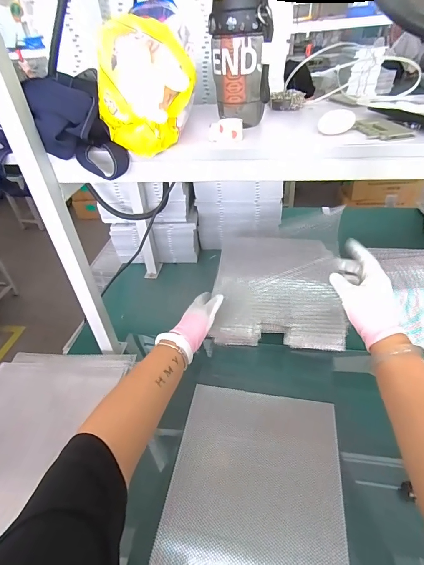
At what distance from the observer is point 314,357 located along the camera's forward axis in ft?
2.420

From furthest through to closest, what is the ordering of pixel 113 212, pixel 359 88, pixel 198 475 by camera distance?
1. pixel 359 88
2. pixel 113 212
3. pixel 198 475

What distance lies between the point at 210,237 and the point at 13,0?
68.6 centimetres

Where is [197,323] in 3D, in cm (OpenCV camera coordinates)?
(-2.6, 7.2, 55.6)

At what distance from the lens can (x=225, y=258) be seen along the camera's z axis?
79.2 cm

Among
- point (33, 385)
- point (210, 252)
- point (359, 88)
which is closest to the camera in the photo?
point (33, 385)

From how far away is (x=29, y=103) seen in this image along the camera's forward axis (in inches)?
16.42

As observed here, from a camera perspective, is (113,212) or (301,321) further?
(113,212)

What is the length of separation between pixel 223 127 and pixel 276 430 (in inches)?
20.96

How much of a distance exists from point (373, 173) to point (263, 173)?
0.145 meters

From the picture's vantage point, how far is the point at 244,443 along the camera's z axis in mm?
587

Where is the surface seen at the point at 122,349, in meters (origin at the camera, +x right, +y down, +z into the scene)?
(-0.214, 0.160, 0.755)

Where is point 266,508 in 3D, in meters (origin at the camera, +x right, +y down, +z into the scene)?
(0.087, 0.361, 0.503)

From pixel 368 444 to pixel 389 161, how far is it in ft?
2.055

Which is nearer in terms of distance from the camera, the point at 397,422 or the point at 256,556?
the point at 397,422

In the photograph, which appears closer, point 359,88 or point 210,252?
point 210,252

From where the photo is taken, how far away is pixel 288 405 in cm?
62.4

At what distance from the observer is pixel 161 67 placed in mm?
376

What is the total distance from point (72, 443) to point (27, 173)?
371mm

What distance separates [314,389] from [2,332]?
1.790 m

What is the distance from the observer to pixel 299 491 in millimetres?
516

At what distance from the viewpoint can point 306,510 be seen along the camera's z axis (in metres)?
0.492

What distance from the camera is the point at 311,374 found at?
2.442 feet
